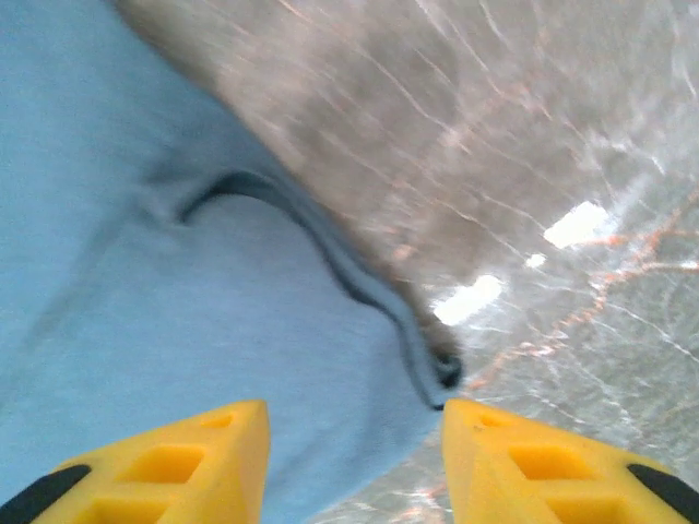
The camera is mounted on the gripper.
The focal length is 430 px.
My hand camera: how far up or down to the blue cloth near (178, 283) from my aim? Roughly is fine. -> Up by 7 mm
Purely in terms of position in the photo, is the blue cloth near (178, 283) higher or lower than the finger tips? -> Higher
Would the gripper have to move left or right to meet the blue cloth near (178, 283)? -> Left
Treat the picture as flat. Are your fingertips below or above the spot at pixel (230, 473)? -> Above
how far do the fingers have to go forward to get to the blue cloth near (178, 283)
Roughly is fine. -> 49 mm
